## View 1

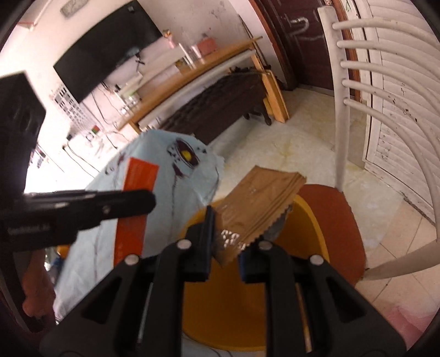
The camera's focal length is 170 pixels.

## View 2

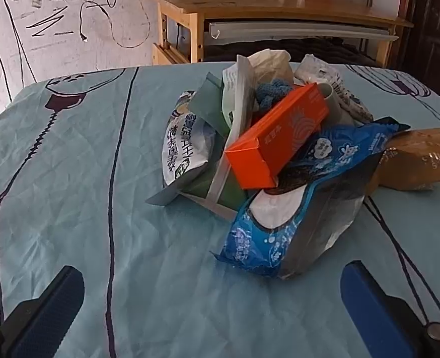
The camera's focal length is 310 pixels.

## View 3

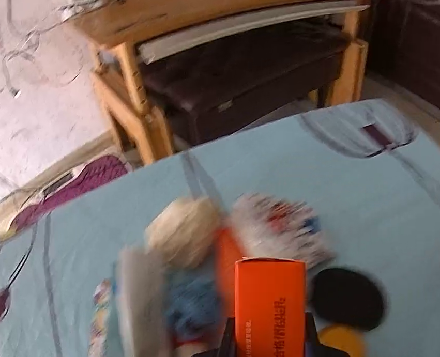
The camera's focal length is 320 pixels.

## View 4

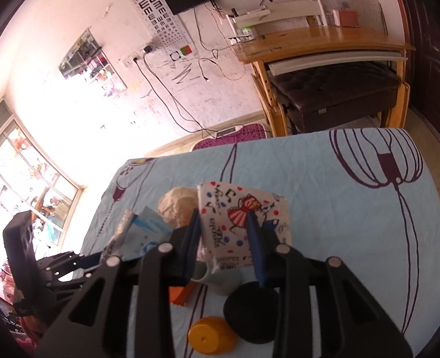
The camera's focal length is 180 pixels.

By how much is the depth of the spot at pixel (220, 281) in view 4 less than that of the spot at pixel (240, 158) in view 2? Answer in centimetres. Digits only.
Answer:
3.0
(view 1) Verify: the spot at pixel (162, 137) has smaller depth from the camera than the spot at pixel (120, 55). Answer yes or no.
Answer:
Yes
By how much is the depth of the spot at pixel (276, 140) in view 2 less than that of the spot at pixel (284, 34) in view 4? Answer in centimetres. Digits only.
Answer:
59.0
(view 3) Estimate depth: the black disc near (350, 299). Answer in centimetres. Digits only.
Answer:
20.0
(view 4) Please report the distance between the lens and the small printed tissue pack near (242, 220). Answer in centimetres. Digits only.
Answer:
11.3
